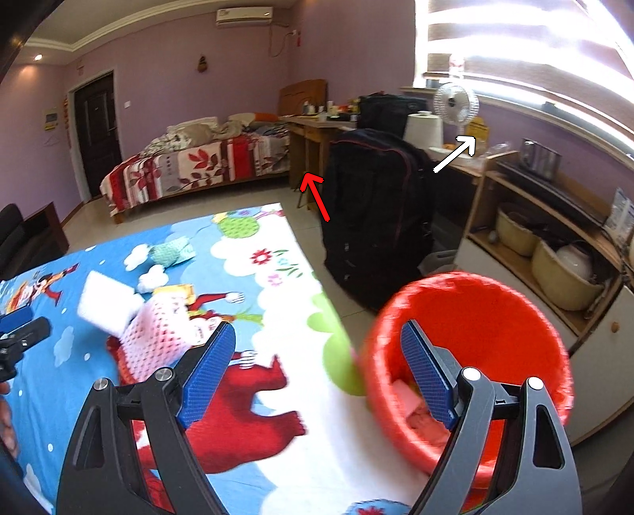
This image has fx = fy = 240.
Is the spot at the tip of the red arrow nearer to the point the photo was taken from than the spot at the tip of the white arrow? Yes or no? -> no
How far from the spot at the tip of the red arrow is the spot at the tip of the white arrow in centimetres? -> 121.7
